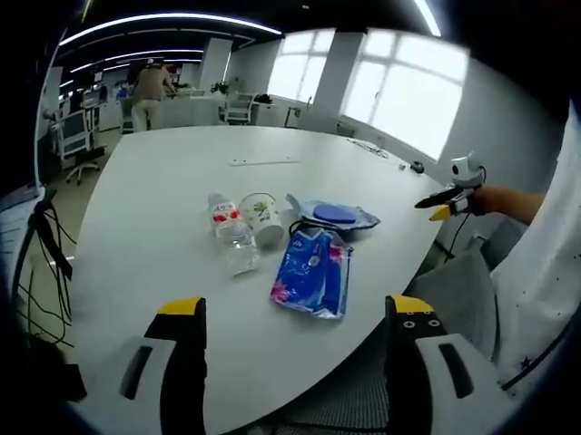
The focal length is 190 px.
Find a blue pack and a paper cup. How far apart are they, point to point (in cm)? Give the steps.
Blue pack: at (311, 283), depth ≈ 26.4 cm
Paper cup: at (259, 210), depth ≈ 32.5 cm
Gap across the image ≈ 13.7 cm
Depth gap = 32.5 - 26.4 = 6.1 cm
Total distance = sqrt(gap across the image^2 + depth gap^2) = sqrt(13.7^2 + 6.1^2) = 15.0 cm
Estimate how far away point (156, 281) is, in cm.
21.4
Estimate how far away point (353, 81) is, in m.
2.431
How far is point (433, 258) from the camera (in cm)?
173.3
